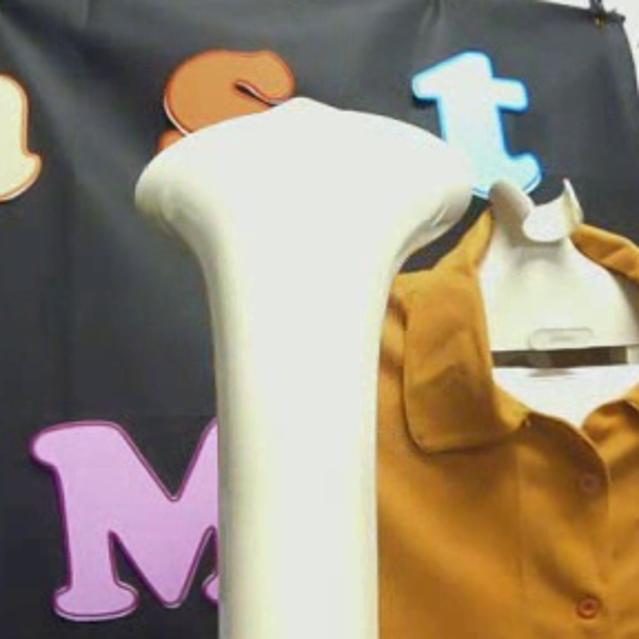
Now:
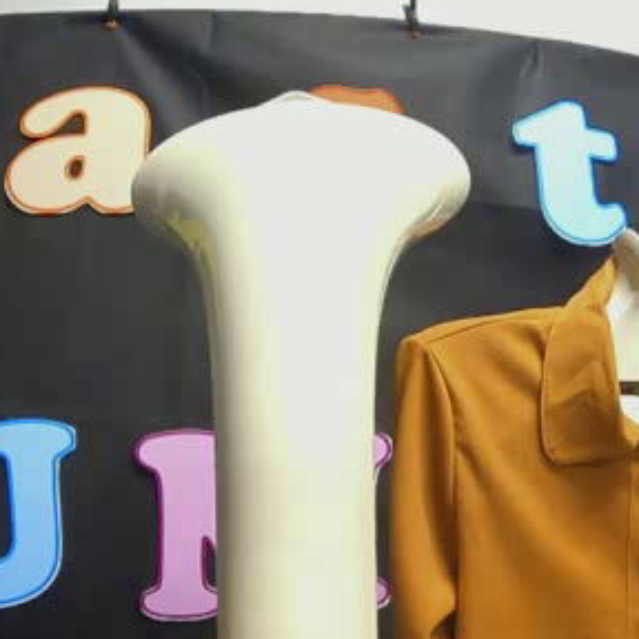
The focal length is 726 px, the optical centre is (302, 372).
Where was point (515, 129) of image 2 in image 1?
[415, 83]
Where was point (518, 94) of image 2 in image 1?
[417, 47]
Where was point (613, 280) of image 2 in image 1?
[489, 237]
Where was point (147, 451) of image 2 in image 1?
[42, 447]
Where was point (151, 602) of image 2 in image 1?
[65, 602]
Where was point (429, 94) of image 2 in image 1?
[320, 52]
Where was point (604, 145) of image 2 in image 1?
[513, 94]
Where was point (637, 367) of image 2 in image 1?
[520, 333]
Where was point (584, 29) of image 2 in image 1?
out of view
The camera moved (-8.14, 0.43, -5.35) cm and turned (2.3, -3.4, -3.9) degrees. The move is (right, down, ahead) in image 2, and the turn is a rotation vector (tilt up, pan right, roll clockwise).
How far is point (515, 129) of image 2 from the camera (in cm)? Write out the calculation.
In image 1: (415, 83)
Lens distortion: too large to triangulate
Depth ≈ 111.7 cm
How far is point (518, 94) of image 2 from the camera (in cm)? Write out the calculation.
In image 1: (417, 47)
Lens distortion: too large to triangulate
Depth ≈ 113.0 cm
